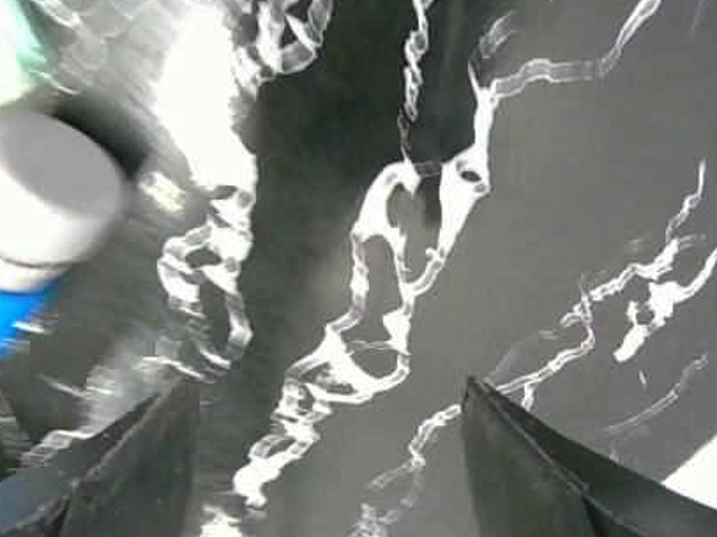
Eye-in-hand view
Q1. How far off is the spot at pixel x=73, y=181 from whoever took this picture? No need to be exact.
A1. 6 inches

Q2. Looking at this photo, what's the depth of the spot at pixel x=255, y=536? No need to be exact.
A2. 10 inches

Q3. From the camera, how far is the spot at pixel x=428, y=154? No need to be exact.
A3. 7 inches

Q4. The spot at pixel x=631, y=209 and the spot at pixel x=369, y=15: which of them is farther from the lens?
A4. the spot at pixel x=631, y=209

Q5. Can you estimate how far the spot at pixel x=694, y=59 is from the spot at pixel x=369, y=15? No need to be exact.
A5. 3 inches

